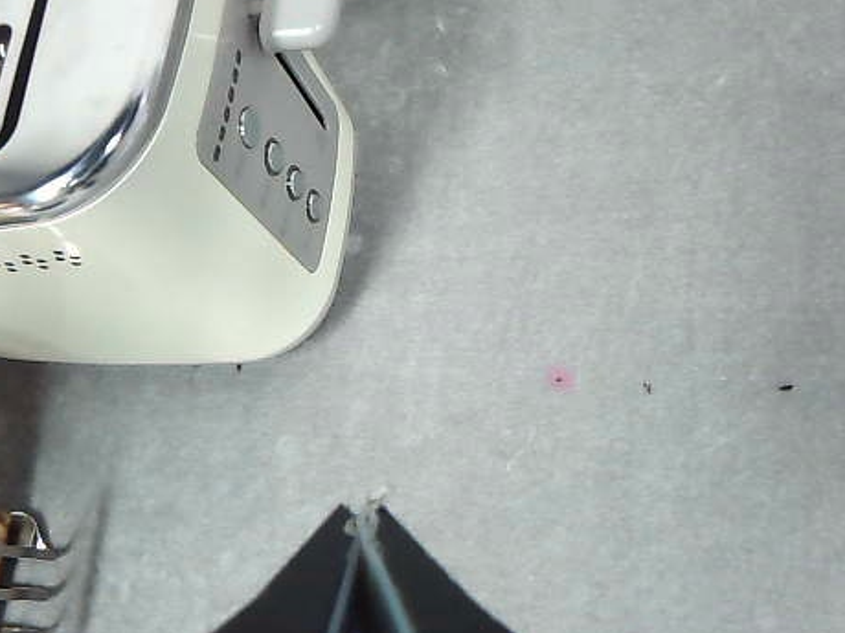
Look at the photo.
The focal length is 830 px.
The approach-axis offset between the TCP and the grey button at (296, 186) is 8.8 inches.
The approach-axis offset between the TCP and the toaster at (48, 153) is 5.4 inches.
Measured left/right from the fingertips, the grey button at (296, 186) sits 1.2 inches left.
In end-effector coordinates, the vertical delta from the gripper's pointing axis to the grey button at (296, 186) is 0.7 inches up.
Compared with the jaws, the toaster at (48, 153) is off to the left.
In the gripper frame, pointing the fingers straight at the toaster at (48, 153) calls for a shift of 3.8 inches left and 1.6 inches up.
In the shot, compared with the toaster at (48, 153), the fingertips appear lower.
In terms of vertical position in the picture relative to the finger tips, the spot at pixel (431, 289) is further up.
